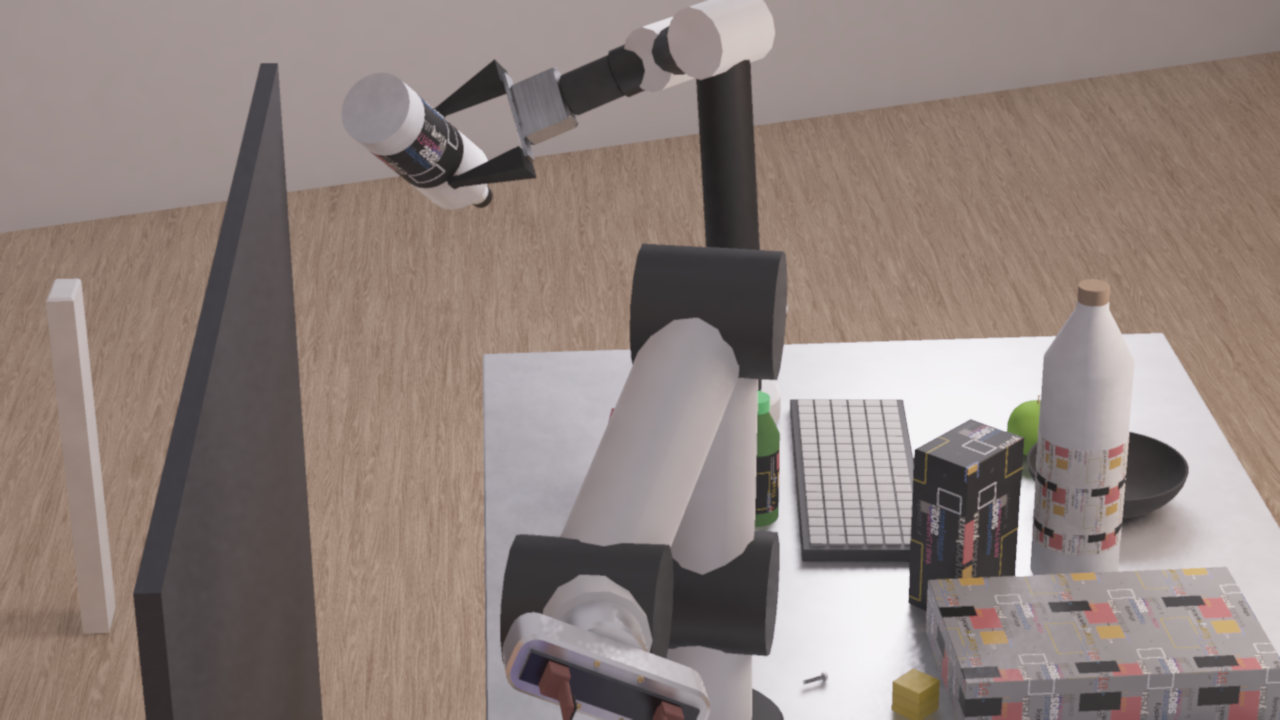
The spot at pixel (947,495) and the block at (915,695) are 0.2 m apart.
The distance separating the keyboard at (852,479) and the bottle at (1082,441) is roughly 0.3 m.
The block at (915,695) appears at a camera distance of 2.3 m.
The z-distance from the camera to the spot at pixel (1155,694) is 2.3 m.
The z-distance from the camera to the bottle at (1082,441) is 2.5 m.
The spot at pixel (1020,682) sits 2.3 m from the camera.
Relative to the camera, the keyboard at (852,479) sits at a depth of 2.7 m.
